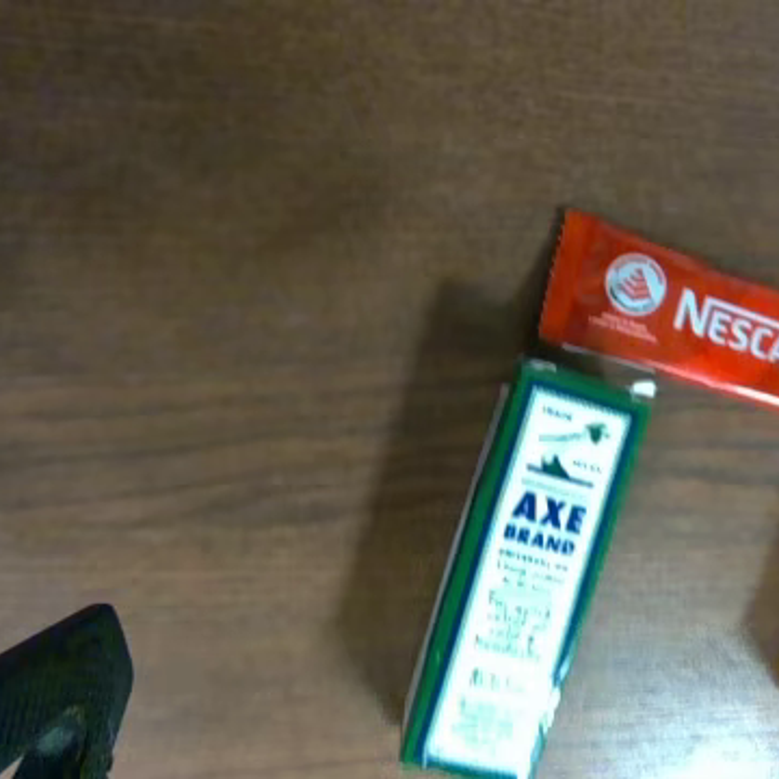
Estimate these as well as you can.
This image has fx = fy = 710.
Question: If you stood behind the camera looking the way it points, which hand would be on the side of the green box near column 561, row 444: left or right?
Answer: Right.

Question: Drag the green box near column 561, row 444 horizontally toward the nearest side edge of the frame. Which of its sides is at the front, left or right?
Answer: Right.

